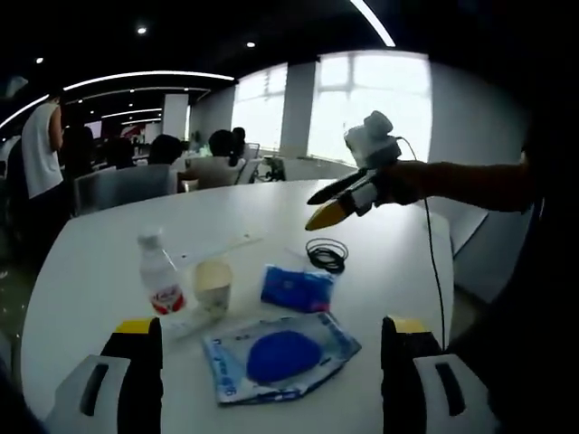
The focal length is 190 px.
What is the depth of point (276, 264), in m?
0.442
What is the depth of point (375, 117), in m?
0.182
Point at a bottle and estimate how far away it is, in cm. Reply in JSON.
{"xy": [159, 275], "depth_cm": 19.7}
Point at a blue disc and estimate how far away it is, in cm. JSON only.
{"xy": [282, 354], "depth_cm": 24.0}
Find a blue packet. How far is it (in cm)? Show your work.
Position in the image: (302, 291)
Opposite edges: (294, 310), (299, 271)
Size in the image = sqrt((299 - 294)**2 + (310 - 271)**2) = 39 px
Physical size ~ 7.5 cm
Depth = focal length * physical size / size in the image = 190 * 7.5 / 39 = 36.5 cm
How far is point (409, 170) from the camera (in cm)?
19.5
